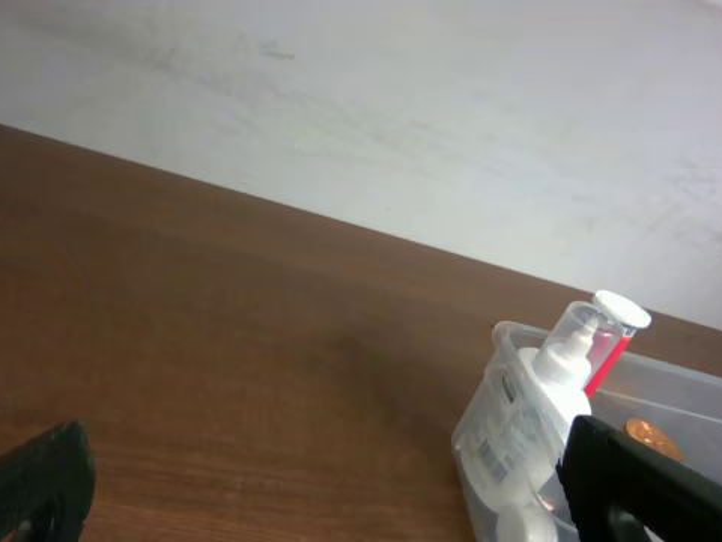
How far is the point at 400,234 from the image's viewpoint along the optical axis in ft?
2.15

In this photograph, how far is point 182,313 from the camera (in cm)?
37.5

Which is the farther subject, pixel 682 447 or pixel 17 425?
pixel 682 447

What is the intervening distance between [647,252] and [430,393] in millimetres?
475

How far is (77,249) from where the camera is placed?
39.9 cm

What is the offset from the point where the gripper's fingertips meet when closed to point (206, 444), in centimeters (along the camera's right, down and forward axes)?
(-8.4, 6.9, 18.8)

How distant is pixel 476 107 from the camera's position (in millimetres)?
579

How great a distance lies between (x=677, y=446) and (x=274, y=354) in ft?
1.08

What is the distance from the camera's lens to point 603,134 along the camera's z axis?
24.05 inches

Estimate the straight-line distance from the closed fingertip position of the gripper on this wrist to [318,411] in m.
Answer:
0.25

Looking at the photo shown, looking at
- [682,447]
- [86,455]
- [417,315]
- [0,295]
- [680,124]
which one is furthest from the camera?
[680,124]

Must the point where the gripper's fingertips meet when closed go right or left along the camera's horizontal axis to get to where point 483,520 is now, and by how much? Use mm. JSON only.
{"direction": "right", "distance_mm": 81}

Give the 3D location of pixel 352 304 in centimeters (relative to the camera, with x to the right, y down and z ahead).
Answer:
(-0.9, 3.3, 47.6)

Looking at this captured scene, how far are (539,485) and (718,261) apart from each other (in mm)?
635

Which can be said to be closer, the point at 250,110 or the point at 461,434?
the point at 461,434

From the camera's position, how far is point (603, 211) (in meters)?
0.67

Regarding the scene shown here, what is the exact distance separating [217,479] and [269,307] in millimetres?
179

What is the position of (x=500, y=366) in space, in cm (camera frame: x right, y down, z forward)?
(8.6, 5.9, 30.9)

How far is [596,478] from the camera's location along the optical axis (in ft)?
0.29

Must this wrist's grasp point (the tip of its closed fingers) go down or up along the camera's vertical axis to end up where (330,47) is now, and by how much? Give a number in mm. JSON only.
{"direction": "up", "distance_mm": 278}

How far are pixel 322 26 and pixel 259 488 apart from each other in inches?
18.02

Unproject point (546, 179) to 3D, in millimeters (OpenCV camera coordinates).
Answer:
(236, -116, 635)

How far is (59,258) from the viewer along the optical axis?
37.9 centimetres

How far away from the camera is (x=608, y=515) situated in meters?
0.09

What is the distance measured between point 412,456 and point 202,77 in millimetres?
449

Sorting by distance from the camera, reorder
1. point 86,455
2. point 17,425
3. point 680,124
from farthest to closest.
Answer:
point 680,124, point 17,425, point 86,455
